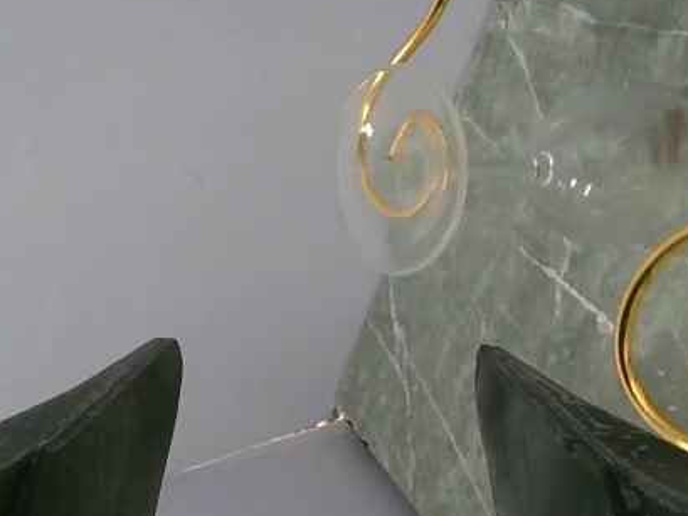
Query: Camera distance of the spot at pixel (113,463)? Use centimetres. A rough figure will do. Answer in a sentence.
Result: In camera coordinates, the spot at pixel (113,463) has a depth of 11 centimetres.
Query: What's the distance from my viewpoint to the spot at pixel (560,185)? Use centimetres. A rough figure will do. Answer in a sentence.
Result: The camera sees the spot at pixel (560,185) at a depth of 47 centimetres.
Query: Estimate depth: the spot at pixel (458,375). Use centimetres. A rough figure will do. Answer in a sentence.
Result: From where the picture was taken, the spot at pixel (458,375) is about 57 centimetres away.
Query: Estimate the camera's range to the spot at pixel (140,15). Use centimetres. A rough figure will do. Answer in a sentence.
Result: The distance between the lens and the spot at pixel (140,15) is 36 centimetres.
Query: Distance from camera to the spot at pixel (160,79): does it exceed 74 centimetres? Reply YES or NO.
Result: NO
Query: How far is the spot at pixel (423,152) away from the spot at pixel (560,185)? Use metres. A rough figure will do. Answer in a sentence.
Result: Measured in 3D, the distance from the spot at pixel (423,152) to the spot at pixel (560,185) is 0.28 metres.
